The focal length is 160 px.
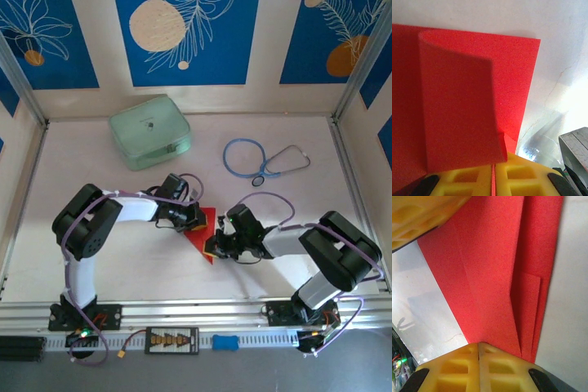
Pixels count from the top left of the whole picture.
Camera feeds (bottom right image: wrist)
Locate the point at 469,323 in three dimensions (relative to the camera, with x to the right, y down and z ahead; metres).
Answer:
(-0.012, 0.018, 0.097)

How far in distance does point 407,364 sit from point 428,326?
0.232 meters

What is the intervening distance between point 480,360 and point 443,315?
65 mm

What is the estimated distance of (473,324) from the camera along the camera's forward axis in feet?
0.308

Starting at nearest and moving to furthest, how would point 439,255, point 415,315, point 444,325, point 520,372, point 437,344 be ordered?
1. point 520,372
2. point 439,255
3. point 444,325
4. point 437,344
5. point 415,315

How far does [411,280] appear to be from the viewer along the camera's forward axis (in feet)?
0.512

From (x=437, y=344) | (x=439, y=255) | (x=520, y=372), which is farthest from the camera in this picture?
(x=437, y=344)

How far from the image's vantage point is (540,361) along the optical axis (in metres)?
0.065

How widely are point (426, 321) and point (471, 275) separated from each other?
10.8cm

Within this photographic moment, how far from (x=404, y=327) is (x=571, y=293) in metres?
0.287

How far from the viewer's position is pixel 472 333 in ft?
0.321

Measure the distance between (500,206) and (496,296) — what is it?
0.114 feet

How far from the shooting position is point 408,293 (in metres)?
0.182

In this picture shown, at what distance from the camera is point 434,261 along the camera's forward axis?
0.337ft

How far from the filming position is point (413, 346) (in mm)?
265

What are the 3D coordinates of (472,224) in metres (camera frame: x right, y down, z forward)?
(-0.007, -0.029, 0.066)

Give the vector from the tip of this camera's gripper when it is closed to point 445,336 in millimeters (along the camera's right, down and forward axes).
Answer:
(-32, 3, 41)

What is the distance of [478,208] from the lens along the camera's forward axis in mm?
60

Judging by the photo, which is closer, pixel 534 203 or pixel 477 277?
pixel 534 203

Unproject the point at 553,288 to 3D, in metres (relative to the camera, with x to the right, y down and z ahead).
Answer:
(0.020, -0.002, 0.052)

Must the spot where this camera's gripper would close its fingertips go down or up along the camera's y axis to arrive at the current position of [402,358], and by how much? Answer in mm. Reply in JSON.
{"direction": "down", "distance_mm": 118}

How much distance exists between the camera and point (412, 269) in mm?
144

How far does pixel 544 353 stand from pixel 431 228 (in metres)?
0.074

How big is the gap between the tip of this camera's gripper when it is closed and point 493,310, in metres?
0.033

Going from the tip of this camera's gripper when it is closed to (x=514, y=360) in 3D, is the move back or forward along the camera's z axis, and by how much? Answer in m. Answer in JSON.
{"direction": "back", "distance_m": 0.022}

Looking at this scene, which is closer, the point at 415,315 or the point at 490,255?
the point at 490,255

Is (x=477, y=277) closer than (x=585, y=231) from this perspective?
No
